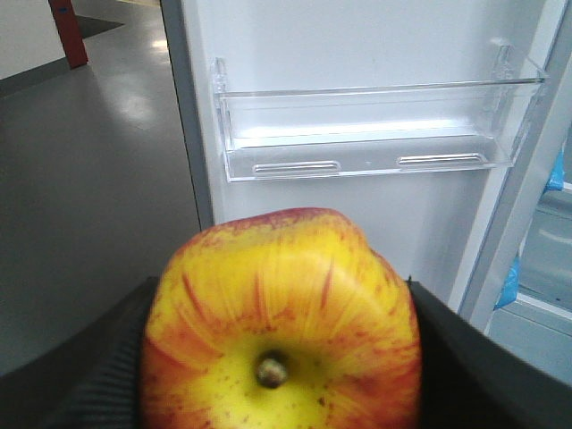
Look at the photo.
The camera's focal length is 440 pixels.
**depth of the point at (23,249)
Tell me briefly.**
Its depth is about 78.5 in.

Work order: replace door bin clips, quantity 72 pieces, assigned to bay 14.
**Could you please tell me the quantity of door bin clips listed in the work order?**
72 pieces

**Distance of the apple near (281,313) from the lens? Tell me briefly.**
About 3.5 in from the camera.

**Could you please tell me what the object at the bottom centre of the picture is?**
It looks like a red and yellow apple, seen from close up.

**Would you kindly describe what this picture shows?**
A red and yellow apple is held close to the camera by dark gripper fingers, in front of an open white door with a clear shelf bin, with a grey floor to the left.

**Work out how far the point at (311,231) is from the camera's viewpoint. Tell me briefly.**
Close to 3.7 in.

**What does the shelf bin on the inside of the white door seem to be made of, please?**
It seems to be made of clear plastic.

